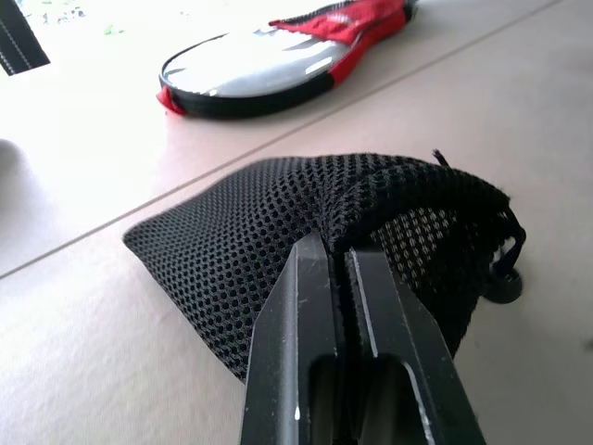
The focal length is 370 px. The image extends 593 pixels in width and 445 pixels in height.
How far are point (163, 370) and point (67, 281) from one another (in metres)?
0.091

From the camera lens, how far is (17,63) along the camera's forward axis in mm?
625

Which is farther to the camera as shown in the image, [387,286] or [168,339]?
[168,339]

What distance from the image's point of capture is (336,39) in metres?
0.360

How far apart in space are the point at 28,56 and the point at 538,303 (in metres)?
0.789

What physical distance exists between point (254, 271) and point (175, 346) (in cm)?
6.6

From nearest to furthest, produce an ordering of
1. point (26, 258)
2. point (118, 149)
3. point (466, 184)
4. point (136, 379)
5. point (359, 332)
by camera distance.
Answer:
point (359, 332) → point (466, 184) → point (136, 379) → point (26, 258) → point (118, 149)

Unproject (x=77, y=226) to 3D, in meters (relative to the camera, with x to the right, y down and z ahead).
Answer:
(-0.144, 0.001, 0.238)

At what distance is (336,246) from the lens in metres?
0.082

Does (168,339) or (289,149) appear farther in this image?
(289,149)

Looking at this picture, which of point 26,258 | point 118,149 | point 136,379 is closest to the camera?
point 136,379

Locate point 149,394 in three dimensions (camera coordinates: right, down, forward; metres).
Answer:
(-0.059, 0.068, 0.146)

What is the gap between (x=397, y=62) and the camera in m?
0.358

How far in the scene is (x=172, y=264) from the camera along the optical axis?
0.154 meters

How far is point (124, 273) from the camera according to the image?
0.201m

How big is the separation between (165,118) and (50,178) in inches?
4.41

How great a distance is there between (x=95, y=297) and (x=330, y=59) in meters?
0.269

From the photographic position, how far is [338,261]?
80 millimetres

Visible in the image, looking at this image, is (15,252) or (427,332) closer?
(427,332)

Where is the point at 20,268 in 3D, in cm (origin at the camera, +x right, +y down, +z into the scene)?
(-16.5, 2.6, 21.7)

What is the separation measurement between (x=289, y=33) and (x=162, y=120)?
17.2 cm

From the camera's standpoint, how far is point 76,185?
0.278 meters

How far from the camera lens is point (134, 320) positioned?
0.574 ft
